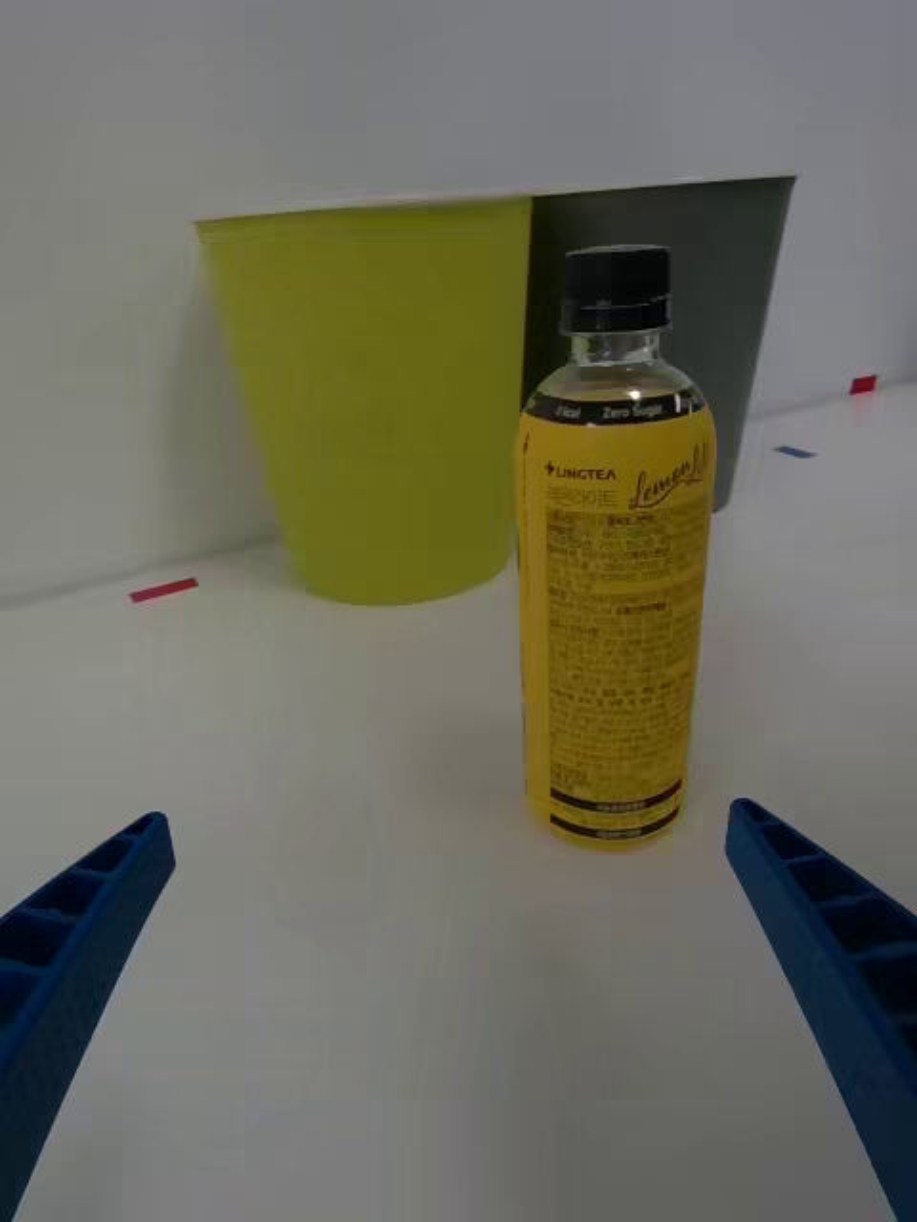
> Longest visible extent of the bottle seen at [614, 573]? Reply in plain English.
In the real world, the longest dimension of the bottle seen at [614, 573] is about 20.2 centimetres.
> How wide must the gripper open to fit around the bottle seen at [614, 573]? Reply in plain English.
The bottle seen at [614, 573] has a width of 6.0 centimetres.
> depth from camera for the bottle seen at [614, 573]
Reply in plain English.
From where the picture was taken, the bottle seen at [614, 573] is about 22.9 centimetres away.
